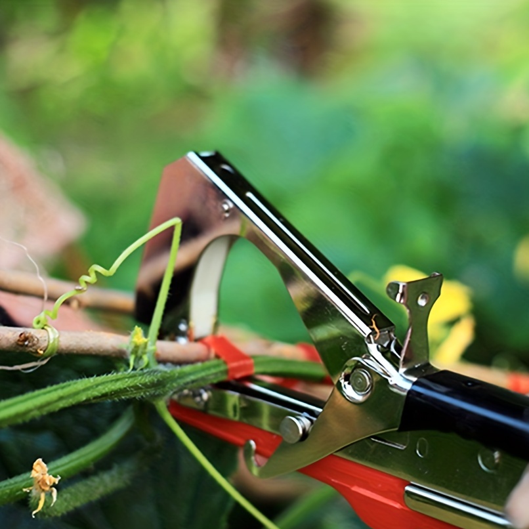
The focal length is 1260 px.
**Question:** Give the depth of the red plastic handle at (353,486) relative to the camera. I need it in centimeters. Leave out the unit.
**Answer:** 38.6

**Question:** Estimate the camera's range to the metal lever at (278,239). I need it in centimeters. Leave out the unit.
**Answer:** 39.2

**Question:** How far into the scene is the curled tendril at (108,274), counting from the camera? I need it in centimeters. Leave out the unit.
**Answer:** 39.4

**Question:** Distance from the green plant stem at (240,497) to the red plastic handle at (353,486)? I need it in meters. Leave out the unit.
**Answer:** 0.053

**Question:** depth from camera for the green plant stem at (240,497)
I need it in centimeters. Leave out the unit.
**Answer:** 42.4

